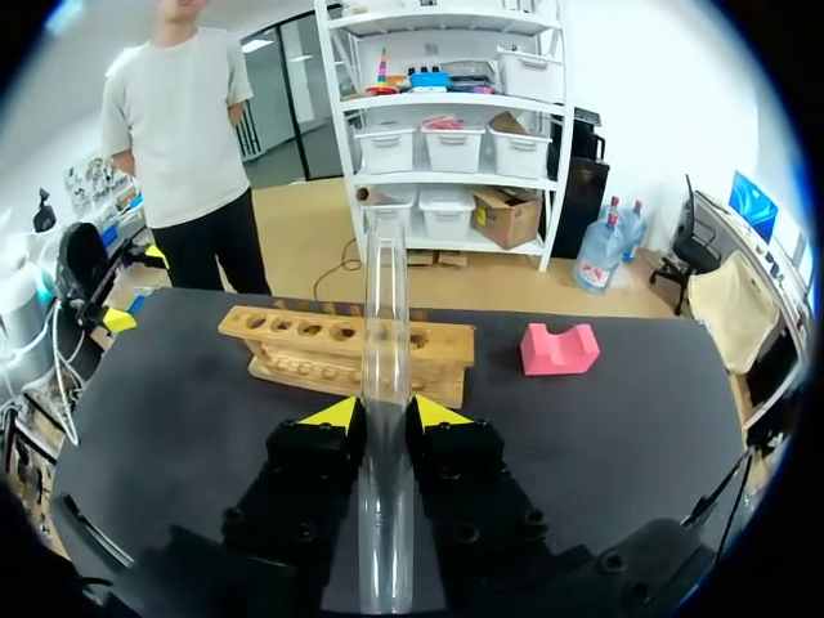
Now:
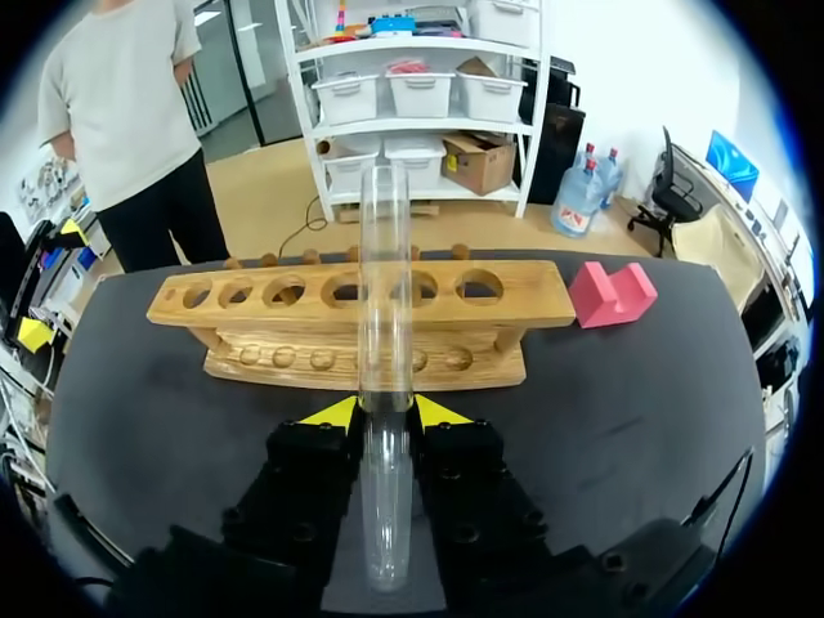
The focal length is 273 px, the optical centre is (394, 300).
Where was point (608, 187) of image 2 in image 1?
[631, 240]
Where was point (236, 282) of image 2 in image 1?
[282, 318]
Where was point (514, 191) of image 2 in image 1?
[539, 245]
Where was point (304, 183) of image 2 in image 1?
[343, 224]
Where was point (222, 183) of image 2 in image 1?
[266, 212]
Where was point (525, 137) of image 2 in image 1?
[551, 192]
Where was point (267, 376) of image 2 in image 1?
[293, 380]
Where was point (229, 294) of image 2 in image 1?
[277, 324]
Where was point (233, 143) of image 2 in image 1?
[280, 173]
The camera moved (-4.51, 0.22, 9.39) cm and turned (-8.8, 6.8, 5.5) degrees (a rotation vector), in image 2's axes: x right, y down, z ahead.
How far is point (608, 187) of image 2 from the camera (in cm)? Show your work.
Same point in image 1: (631, 240)
Lens distortion: too large to triangulate
Depth ≈ 134.9 cm
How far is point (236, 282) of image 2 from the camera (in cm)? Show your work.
Same point in image 1: (282, 318)
Lens distortion: too large to triangulate
Depth ≈ 12.8 cm
